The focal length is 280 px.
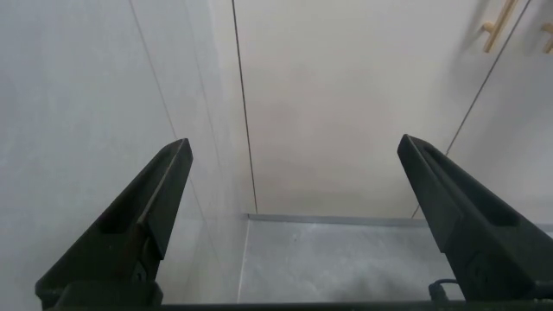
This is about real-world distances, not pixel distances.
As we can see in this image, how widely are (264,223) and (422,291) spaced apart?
0.44 meters

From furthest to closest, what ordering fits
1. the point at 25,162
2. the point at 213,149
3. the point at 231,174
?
1. the point at 231,174
2. the point at 213,149
3. the point at 25,162

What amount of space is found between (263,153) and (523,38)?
1.441ft

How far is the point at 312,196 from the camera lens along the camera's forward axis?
66.1 centimetres

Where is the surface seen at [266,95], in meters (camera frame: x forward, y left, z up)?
(0.457, 0.017, 0.102)

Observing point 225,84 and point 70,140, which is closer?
point 70,140

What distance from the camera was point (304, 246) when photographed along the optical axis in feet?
2.53

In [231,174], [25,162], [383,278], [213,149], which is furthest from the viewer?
[383,278]

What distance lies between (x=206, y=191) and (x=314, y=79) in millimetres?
233

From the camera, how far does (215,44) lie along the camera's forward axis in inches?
15.70

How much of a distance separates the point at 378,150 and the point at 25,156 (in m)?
0.53

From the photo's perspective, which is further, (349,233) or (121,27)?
(349,233)

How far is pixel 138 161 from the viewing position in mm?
198

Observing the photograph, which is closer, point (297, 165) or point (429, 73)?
point (429, 73)

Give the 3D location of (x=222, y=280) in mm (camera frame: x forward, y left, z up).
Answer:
(486, 95, -211)

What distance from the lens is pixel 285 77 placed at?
43.3 cm

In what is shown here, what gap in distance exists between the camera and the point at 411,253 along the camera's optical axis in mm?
757

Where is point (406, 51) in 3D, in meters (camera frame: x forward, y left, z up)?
(0.405, -0.186, 0.155)

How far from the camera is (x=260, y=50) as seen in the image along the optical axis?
402 millimetres

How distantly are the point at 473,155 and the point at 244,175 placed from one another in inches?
18.65

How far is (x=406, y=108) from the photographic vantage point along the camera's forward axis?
0.48 m

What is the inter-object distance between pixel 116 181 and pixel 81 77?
0.214 feet

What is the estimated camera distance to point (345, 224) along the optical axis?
2.694 feet
